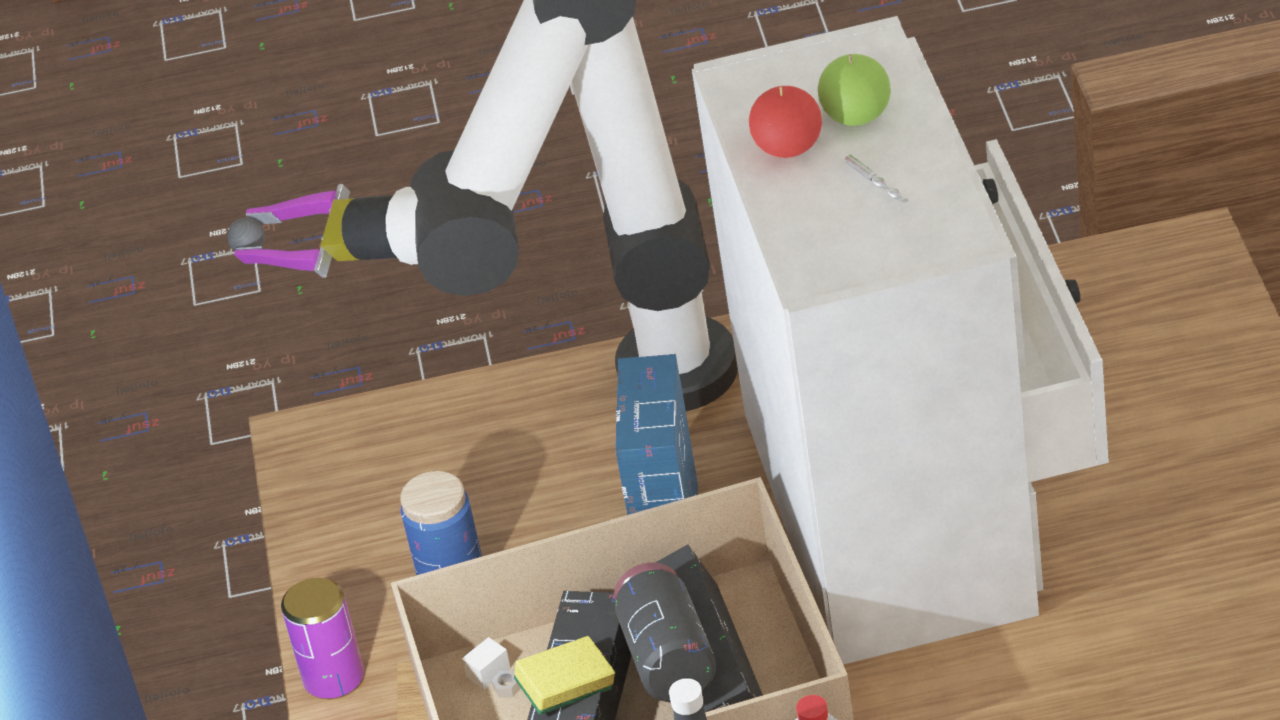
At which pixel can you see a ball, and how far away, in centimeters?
(245,234), 379.3 centimeters

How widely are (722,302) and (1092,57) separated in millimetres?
810

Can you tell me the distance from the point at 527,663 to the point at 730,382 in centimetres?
55.0

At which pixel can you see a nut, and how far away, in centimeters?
[503, 679], 369.1 centimeters

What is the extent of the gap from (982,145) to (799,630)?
2146 millimetres

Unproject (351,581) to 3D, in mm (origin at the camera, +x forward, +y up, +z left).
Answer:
(3842, -240, 312)

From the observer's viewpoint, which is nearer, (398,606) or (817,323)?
(817,323)

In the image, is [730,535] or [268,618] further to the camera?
[268,618]

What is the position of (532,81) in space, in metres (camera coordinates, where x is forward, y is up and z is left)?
(3.611, 0.283, 0.109)

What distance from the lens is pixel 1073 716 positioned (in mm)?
3564

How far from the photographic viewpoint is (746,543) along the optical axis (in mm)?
3752

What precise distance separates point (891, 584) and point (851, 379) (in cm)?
28.9

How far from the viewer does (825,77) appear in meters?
3.497

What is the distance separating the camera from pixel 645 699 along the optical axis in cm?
365.2

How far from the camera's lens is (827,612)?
3612 mm

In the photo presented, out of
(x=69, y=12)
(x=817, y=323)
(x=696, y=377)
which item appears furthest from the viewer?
(x=69, y=12)

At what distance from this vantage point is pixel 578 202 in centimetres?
573.9

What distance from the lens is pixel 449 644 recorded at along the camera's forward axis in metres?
3.730

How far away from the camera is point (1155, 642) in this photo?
362.3cm
